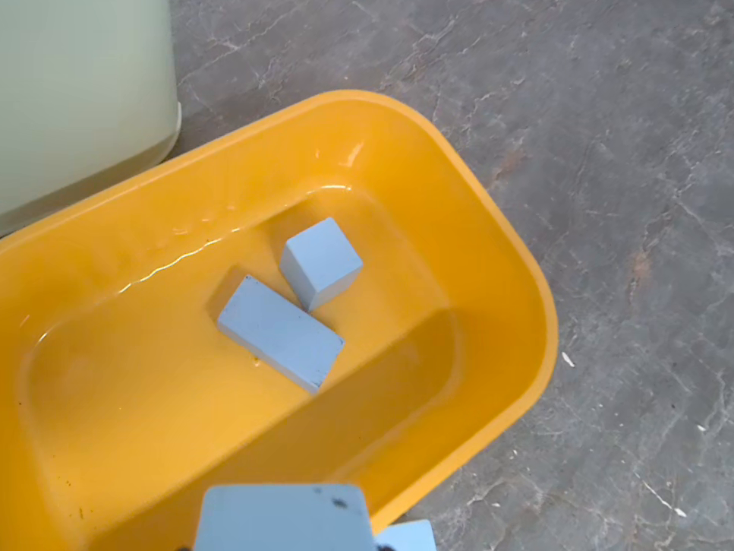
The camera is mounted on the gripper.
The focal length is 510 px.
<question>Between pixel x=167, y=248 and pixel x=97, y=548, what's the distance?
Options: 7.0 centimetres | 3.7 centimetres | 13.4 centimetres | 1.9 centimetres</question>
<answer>13.4 centimetres</answer>
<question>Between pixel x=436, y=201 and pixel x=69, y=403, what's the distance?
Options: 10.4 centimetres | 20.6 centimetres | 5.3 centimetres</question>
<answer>20.6 centimetres</answer>
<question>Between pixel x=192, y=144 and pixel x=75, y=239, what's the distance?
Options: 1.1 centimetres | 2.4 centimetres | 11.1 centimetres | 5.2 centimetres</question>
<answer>11.1 centimetres</answer>
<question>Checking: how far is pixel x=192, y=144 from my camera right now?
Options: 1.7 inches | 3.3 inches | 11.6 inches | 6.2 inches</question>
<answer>11.6 inches</answer>
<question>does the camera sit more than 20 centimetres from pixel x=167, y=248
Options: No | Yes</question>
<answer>Yes</answer>
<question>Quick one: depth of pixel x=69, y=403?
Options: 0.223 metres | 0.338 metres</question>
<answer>0.223 metres</answer>
